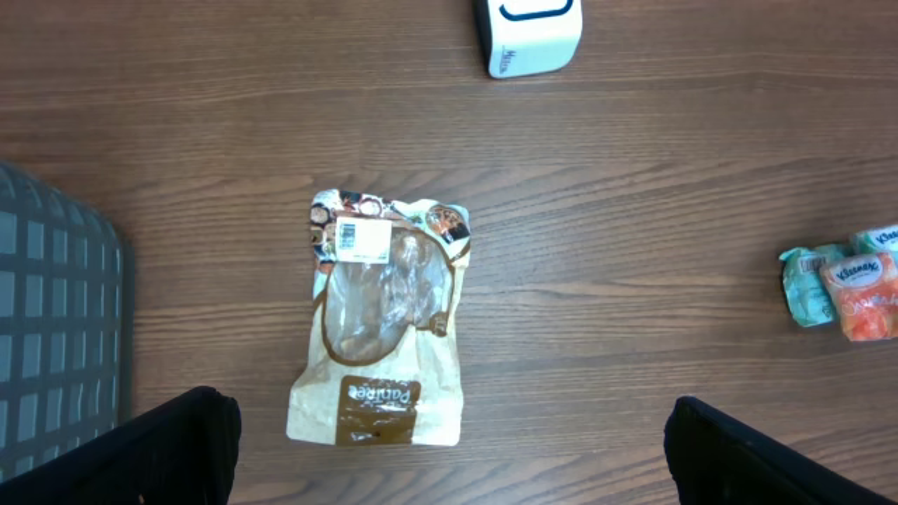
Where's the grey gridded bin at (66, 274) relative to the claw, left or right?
Left!
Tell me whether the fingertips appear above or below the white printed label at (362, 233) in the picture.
The fingertips appear below the white printed label at (362, 233) in the picture.
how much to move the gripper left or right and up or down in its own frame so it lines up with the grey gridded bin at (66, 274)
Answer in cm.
To line the gripper up with the grey gridded bin at (66, 274) in its own frame, it should move 27.0 centimeters to the left and 7.9 centimeters down.
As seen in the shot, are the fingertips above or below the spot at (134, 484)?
The fingertips appear above the spot at (134, 484) in the shot.
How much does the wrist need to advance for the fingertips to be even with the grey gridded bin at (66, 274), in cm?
20.6 centimeters in the pointing direction.
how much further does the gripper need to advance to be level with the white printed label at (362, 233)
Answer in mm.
The white printed label at (362, 233) is 306 millimeters ahead.
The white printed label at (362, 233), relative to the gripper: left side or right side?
The answer is left.
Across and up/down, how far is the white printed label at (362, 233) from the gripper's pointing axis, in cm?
To line the gripper up with the white printed label at (362, 233) in its own frame, it should move 8.1 centimeters to the left and 9.2 centimeters down.
